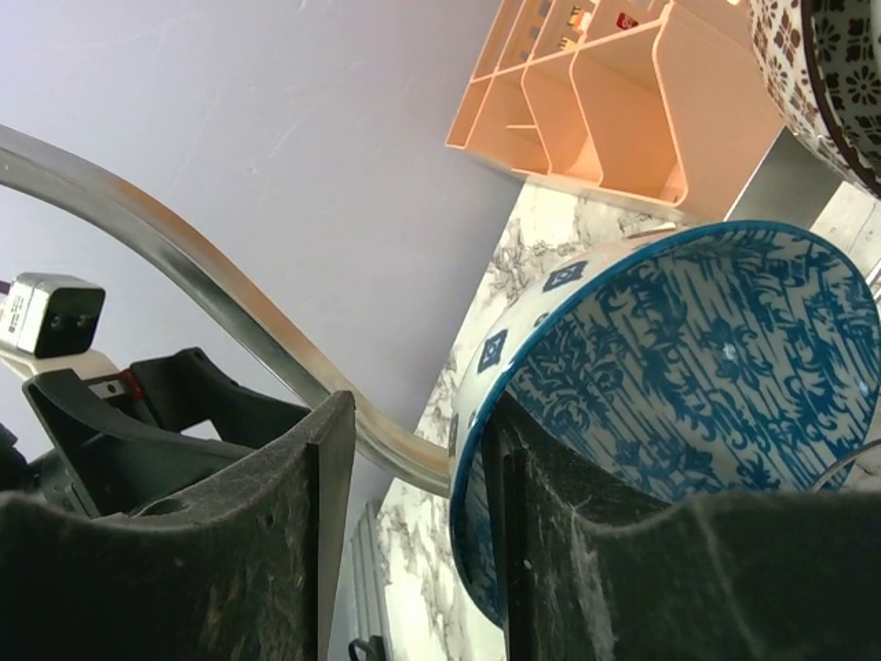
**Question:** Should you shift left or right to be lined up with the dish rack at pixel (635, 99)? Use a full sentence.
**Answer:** In the photo, the dish rack at pixel (635, 99) is found to the right of the gripper.

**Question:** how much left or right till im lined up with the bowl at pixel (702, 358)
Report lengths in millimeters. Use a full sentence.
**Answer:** The off-center distance of the bowl at pixel (702, 358) from the gripper centerline is 83 millimeters right.

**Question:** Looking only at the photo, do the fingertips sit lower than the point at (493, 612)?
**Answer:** No.

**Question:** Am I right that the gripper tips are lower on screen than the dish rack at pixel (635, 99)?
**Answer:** Yes.

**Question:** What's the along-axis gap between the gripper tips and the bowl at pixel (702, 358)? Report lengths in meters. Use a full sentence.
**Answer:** The forward offset of the bowl at pixel (702, 358) from the gripper's fingertips along the approach axis is 0.012 meters.

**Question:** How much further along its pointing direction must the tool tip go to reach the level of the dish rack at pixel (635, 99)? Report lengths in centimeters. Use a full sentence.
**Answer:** The forward offset of the dish rack at pixel (635, 99) from the gripper's fingertips along the approach axis is 20.9 centimeters.

